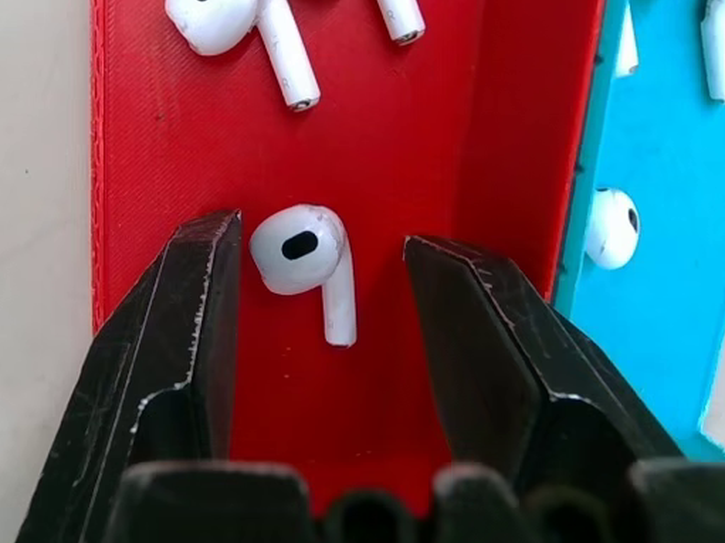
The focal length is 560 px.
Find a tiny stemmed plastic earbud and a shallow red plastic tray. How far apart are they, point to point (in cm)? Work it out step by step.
Tiny stemmed plastic earbud: pixel (300, 247), depth ≈ 10.1 cm
Shallow red plastic tray: pixel (449, 133), depth ≈ 11.1 cm
Offset in the image plane ≈ 3.7 cm
Depth offset = 11.1 - 10.1 = 1.0 cm
Distance = √(offset in the image plane² + depth offset²) = √(3.7² + 1.0²) = 3.8 cm
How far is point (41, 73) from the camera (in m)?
0.09
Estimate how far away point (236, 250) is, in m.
0.09
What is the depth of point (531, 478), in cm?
6.3
